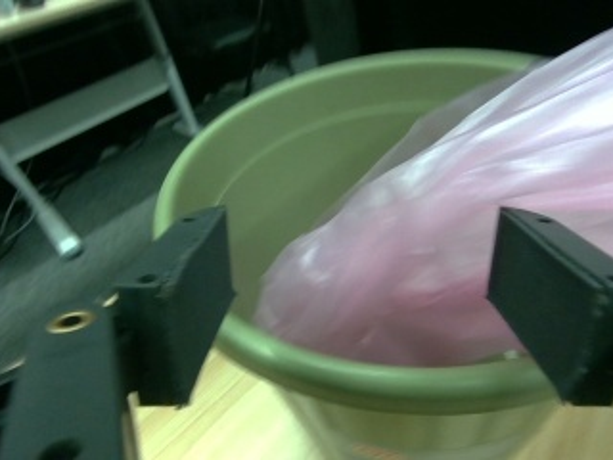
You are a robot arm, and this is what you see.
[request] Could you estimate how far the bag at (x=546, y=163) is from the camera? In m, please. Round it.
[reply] about 0.14 m
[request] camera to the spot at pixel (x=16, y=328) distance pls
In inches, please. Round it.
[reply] about 52 in
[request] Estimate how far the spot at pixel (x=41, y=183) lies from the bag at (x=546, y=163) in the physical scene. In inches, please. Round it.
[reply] about 83 in
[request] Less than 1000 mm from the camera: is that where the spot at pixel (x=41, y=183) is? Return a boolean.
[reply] false
